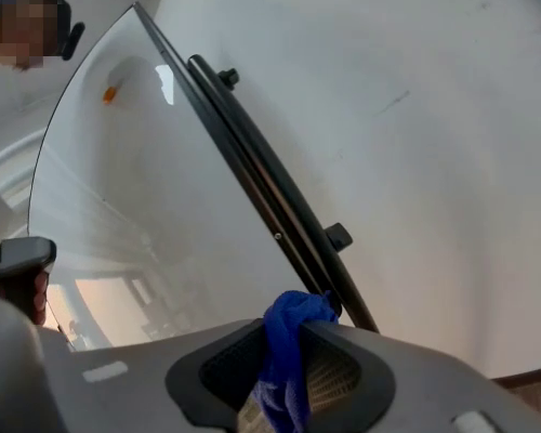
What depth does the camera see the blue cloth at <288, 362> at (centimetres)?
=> 8.1 cm
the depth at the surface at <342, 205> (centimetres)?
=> 33.7 cm
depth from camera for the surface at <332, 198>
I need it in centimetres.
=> 34.6 cm
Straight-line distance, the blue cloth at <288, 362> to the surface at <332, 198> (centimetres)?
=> 32.3 cm
